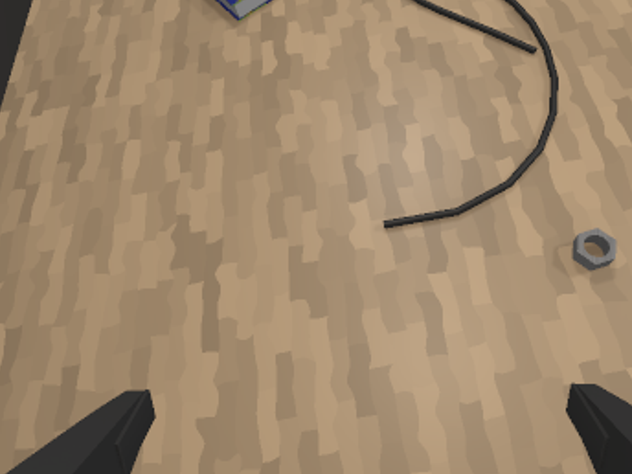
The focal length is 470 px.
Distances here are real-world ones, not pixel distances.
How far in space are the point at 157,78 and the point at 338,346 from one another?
219 mm

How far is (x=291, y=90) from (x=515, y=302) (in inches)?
7.08

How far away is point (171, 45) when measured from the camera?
0.330 meters

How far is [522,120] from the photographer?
0.819 ft

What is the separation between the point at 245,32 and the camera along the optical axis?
1.055 ft

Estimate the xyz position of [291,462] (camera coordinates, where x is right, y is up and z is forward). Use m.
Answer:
(-0.010, -0.094, 0.202)

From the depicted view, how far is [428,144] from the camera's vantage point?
10.04 inches

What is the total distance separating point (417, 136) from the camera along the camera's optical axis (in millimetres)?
258

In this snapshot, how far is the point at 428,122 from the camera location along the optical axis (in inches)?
10.28

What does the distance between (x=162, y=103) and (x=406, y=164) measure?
0.164 metres

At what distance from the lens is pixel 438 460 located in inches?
7.52

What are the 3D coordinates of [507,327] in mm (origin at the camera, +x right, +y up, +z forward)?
(86, -40, 206)

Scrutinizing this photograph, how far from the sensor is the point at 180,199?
0.891 ft
